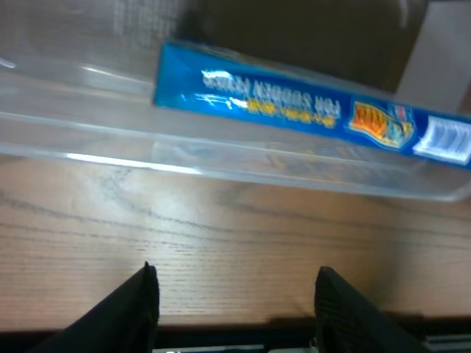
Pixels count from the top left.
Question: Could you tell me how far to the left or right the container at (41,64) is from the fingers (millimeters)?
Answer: left: 128mm

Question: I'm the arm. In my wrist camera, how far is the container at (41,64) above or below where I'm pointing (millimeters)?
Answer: up: 52mm

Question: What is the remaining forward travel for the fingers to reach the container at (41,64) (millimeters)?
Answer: approx. 144mm

